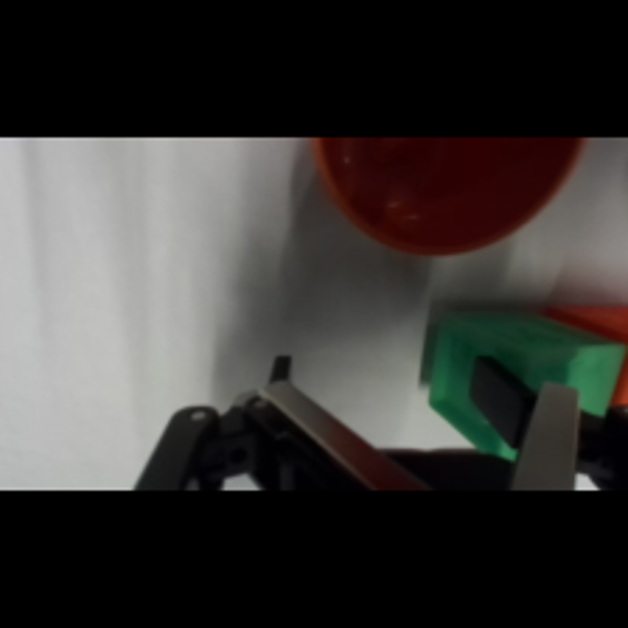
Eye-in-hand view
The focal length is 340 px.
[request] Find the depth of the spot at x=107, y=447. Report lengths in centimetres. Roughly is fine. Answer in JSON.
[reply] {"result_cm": 21}
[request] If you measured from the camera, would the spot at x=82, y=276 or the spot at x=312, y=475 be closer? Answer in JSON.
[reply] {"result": "spot at x=312, y=475"}
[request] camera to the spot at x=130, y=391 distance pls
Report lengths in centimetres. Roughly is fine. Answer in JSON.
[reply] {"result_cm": 20}
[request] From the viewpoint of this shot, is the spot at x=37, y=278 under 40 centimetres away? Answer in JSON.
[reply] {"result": true}
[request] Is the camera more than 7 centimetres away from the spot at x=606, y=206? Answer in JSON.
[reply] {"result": true}
